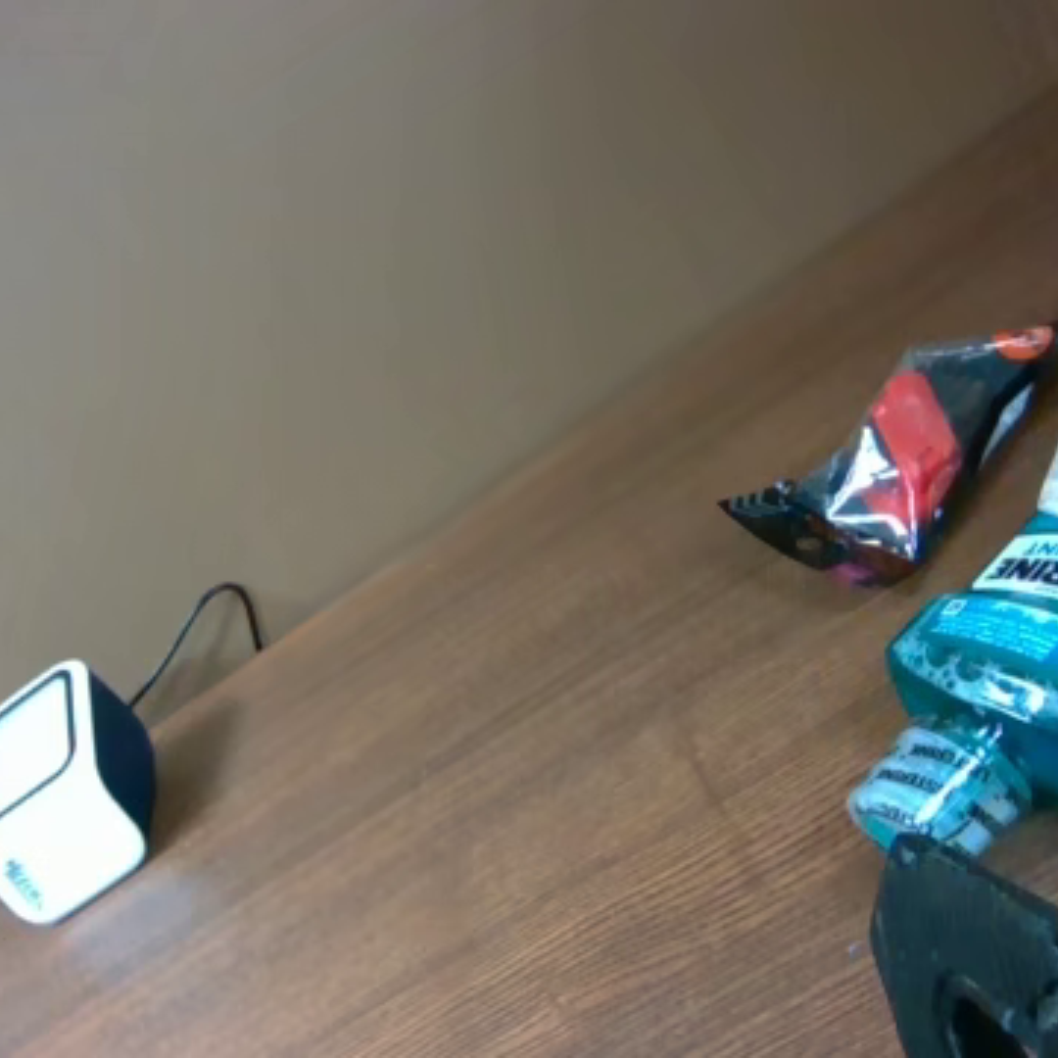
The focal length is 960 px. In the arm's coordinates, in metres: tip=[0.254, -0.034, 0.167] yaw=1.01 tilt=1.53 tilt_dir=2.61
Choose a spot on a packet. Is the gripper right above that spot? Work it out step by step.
Packet: at (847, 518)
Spot straight below the gripper: below the picture
Offset right in the picture ~ 0.083 m
Offset up in the picture ~ 0.261 m
Picture right, in the arm's axes = (cos(yaw), sin(yaw)) = (cos(1.01), sin(1.01)) = (0.532, 0.847)
Picture up, in the arm's axes = (-sin(yaw), cos(yaw)) = (-0.847, 0.532)
Move = offset right * picture right + offset up * picture up = 0.083 * (0.532, 0.847) + 0.261 * (-0.847, 0.532) = (-0.177, 0.209) m
Goal = tip + move = (0.254, -0.034) + (-0.177, 0.209) = (0.077, 0.175) m
Length of the move = sqrt((-0.177)**2 + 0.209**2) = 0.274 m
Lined up (within 0.02 m)? 0.274 >= 0.02, so no
